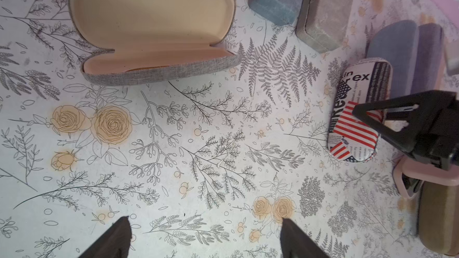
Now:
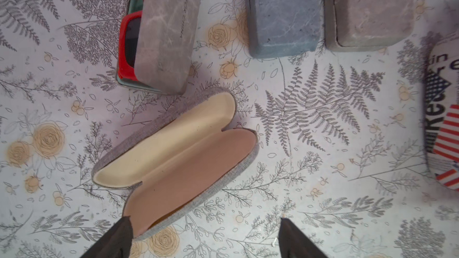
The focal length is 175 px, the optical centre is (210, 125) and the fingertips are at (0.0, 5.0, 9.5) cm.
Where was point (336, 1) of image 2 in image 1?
[311, 1]
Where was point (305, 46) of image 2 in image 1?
[288, 13]
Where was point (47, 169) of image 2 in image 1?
out of view
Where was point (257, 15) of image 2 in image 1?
out of view
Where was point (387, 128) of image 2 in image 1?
[313, 107]
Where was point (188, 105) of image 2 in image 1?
out of view
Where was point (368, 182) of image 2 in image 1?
[294, 140]
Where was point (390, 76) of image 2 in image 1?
[322, 75]
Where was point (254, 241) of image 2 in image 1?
[203, 157]
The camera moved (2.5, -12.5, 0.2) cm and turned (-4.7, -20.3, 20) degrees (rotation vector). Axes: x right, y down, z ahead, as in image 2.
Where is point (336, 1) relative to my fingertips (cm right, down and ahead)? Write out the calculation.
Same point in image 1: (311, 1)
Lens distortion: small
Without the rotation = (311, 1) rotated by (4.7, 20.3, -20) degrees = (353, -116)
Shift in y = -116 - 1 = -117 px
Pixels from centre = -116 - 125 = -241 px
Depth = (focal length * move down - pixels from centre * move ahead) / shift = (175 * (-12.5) - (-241) * 0.2) / (-117) = (-2187.5 - (-48.2)) / (-117) = -2139.3 / (-117) = 18.3 cm
Right of the camera ≈ 13.3 cm
Down from the camera ≈ -12.2 cm
From the fingertips = (right, down, depth) - fingertips = (13.3, -12.2, 18.3) - (0.0, 5.0, 9.5) = (13.3, -17.2, 8.8) cm
Between the fingers? no
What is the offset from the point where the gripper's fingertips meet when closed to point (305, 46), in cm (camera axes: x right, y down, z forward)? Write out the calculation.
Same point in image 1: (288, 13)
Lens distortion: small
Without the rotation = (288, 13) rotated by (4.7, 20.3, -20) degrees = (323, -76)
Shift in y = -76 - 46 = -122 px
Pixels from centre = -76 - 125 = -201 px
Depth = (focal length * move down - pixels from centre * move ahead) / shift = (175 * (-12.5) - (-201) * 0.2) / (-122) = (-2187.5 - (-40.2)) / (-122) = -2147.3 / (-122) = 17.6 cm
Right of the camera ≈ 9.6 cm
Down from the camera ≈ -7.5 cm
From the fingertips = (right, down, depth) - fingertips = (9.6, -7.5, 17.6) - (0.0, 5.0, 9.5) = (9.6, -12.5, 8.1) cm
Between the fingers? no
